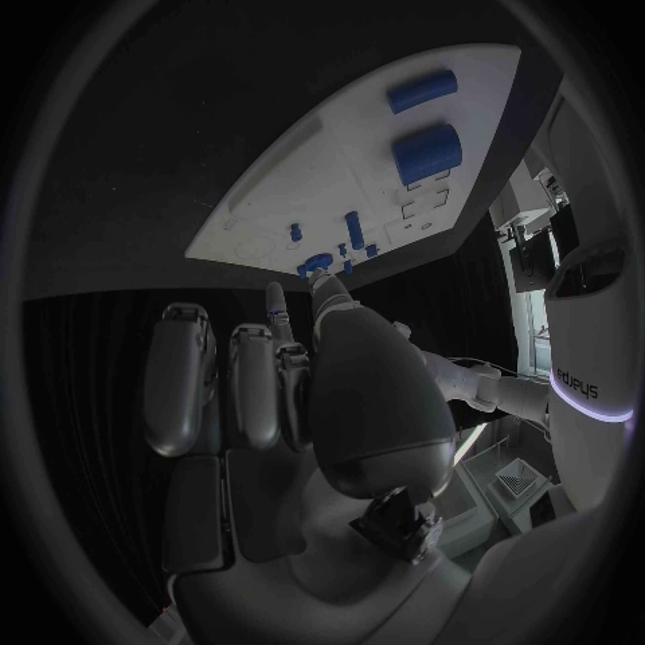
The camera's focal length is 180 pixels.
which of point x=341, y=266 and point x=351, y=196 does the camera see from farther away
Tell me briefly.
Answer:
point x=341, y=266
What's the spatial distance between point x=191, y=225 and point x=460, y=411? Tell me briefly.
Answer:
Approximately 176.5 centimeters.
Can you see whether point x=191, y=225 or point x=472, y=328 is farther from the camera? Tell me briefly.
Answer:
Farther: point x=472, y=328
